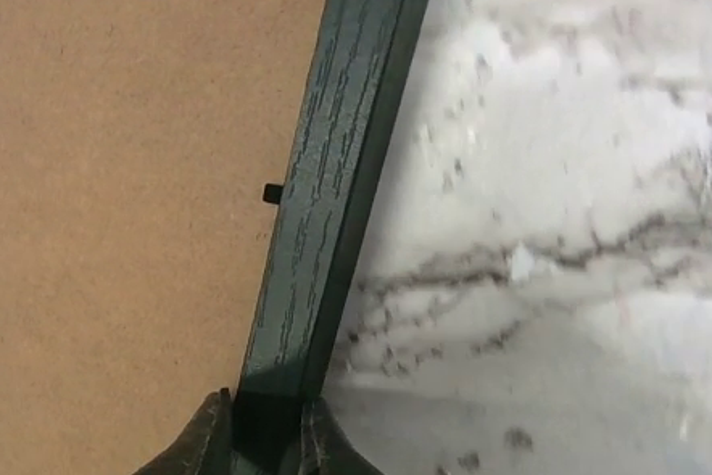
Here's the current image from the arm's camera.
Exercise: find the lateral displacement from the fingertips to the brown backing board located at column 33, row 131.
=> left 6.2 cm
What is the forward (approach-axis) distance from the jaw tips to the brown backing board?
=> about 6.1 cm
